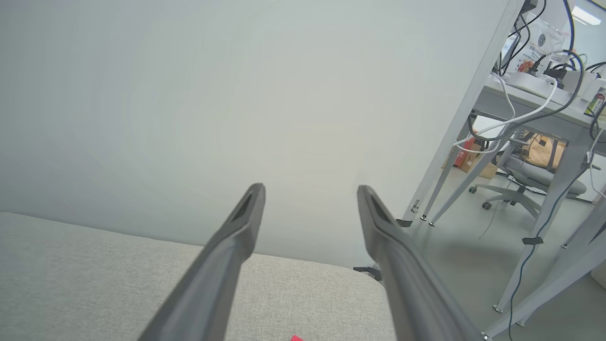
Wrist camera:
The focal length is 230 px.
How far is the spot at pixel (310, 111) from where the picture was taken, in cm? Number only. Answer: 47.3
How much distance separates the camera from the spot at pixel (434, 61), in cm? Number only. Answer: 43.7
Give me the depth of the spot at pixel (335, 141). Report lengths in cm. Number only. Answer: 50.1
